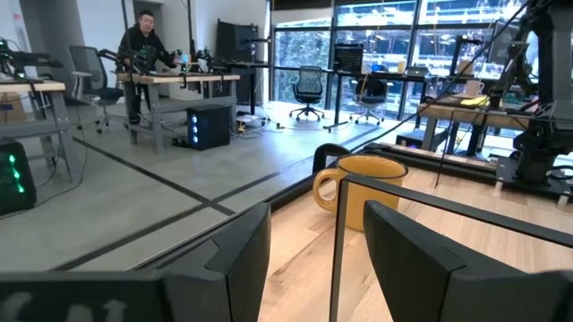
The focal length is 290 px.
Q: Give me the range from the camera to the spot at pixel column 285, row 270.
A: approx. 35.9 cm
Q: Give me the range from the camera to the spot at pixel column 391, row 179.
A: approx. 42.1 cm
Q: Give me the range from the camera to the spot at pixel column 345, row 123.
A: approx. 406.0 cm
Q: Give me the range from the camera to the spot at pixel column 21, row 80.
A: approx. 197.5 cm
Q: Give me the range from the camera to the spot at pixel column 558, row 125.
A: approx. 55.5 cm
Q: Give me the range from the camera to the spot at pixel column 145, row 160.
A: approx. 281.8 cm
